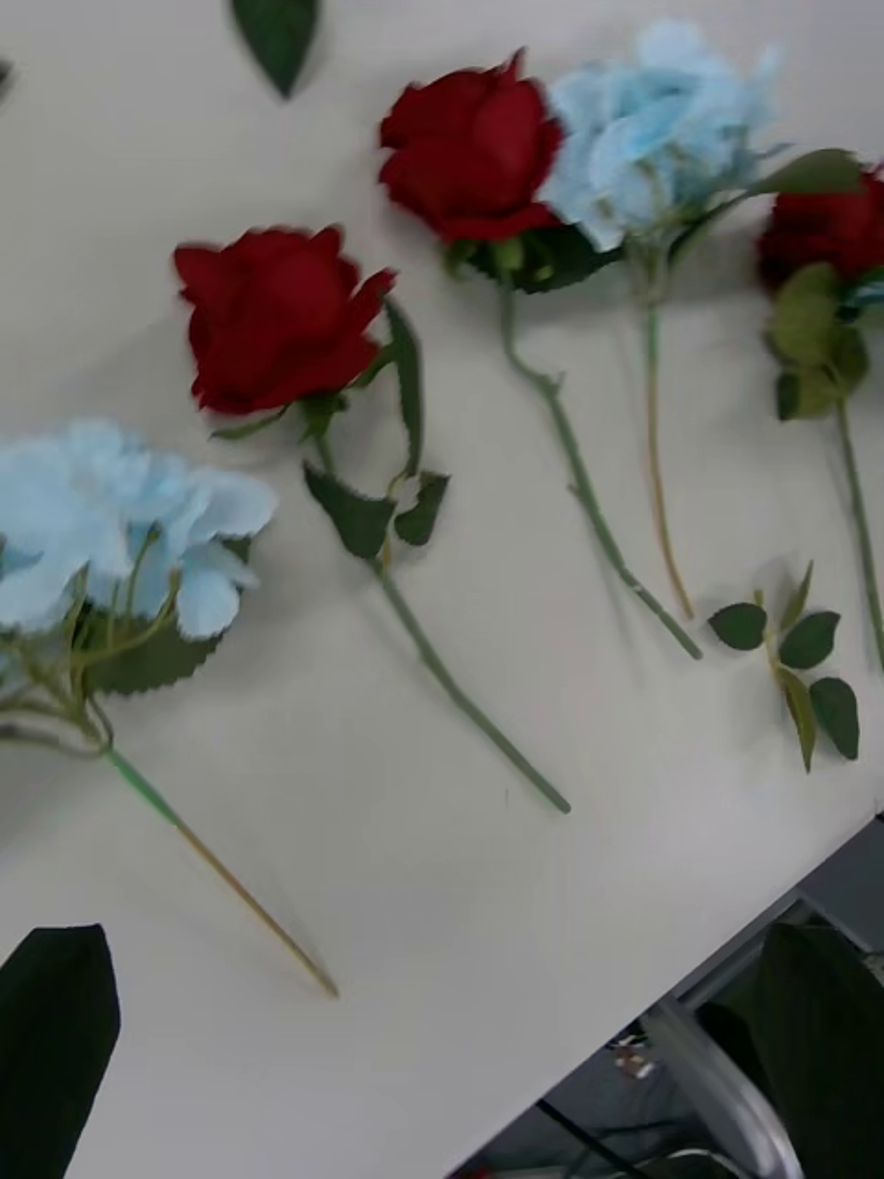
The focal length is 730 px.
Input: After rotating the frame by 180°, which direction from the red flower located at (851, 234), right or left, would you look to find the deep-red satin rose bloom located at (262, 317)?
Output: right
Input: If the photo were rotated 180 degrees, which side of the red flower located at (851, 234) would the deep-red satin rose bloom located at (262, 317) be on, left or right?
Output: right
Input: Raising the minimum range of a depth filter until one of the deep-red satin rose bloom located at (262, 317) or the red flower located at (851, 234) is dropped, which goes first?
Output: the deep-red satin rose bloom
